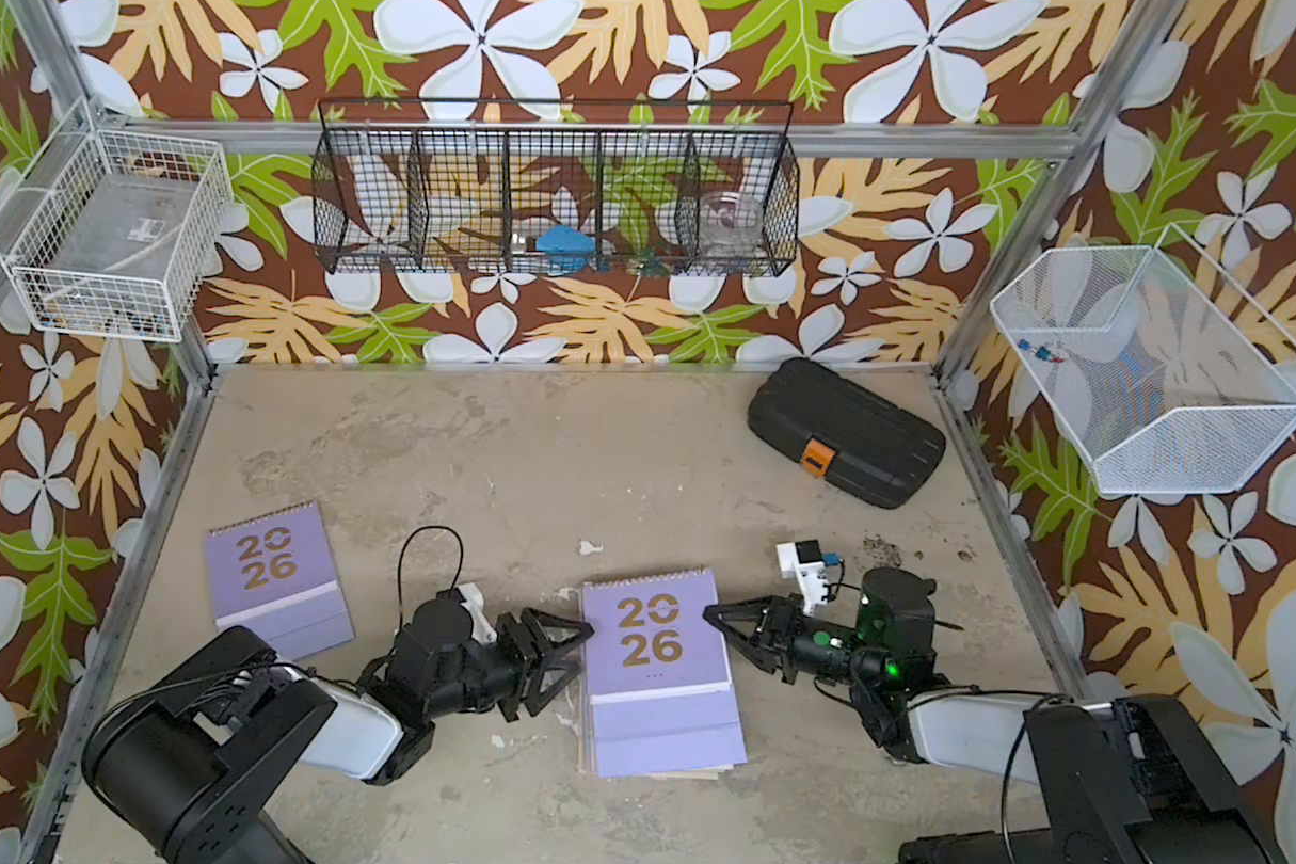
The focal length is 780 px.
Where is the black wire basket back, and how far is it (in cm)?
(418, 187), 98.8 cm
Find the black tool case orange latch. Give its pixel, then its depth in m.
(873, 448), 1.061 m
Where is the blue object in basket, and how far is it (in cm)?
(569, 251), 95.6 cm
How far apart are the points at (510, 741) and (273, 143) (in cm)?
76.1
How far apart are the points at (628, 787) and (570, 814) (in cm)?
6.8
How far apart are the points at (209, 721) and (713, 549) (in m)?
0.679
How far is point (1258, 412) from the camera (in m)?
0.711
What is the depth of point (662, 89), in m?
0.921
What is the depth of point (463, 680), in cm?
75.2
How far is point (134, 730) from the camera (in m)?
0.478
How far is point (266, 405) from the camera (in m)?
1.194
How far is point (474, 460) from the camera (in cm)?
112.8
